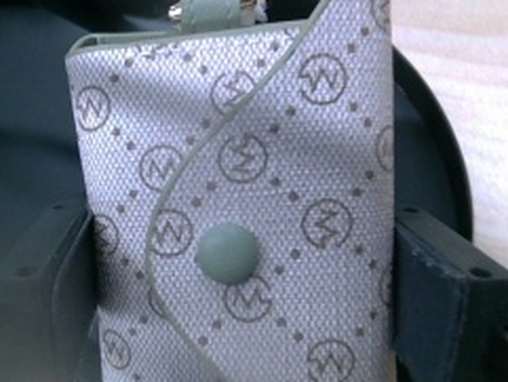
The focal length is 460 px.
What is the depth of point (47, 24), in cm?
20.4
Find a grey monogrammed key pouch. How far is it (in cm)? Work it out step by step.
Position in the image: (235, 119)
Edges: (97, 222), (390, 215)
Apparent span = sqrt((390 - 97)^2 + (222 - 215)^2) = 293 px
Actual span ≈ 4.9 cm
Distance = focal length * actual span / apparent span = 460 * 4.9 / 293 = 7.7 cm
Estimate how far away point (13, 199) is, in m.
0.207
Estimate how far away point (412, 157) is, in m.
0.133
